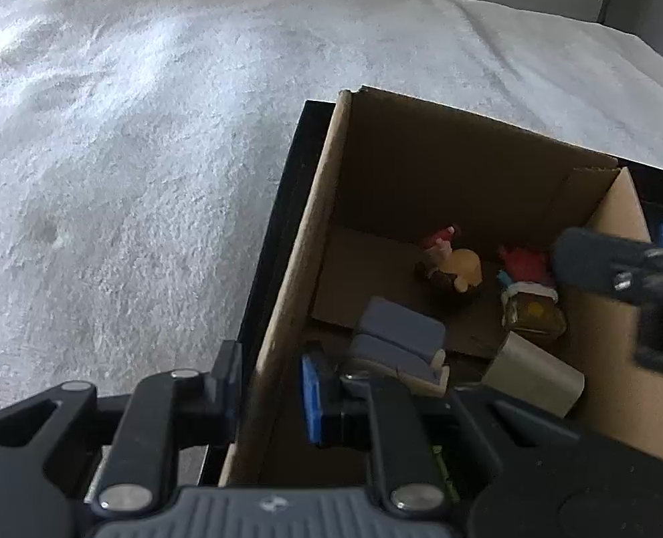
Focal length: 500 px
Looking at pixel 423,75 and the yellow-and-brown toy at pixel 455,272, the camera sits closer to the yellow-and-brown toy at pixel 455,272.
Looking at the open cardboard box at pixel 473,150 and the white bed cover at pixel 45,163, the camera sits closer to the open cardboard box.
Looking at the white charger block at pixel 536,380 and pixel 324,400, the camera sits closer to pixel 324,400.
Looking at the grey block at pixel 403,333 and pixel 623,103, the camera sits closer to the grey block at pixel 403,333.
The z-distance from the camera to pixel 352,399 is 10 centimeters.
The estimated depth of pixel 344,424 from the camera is 10 centimeters.
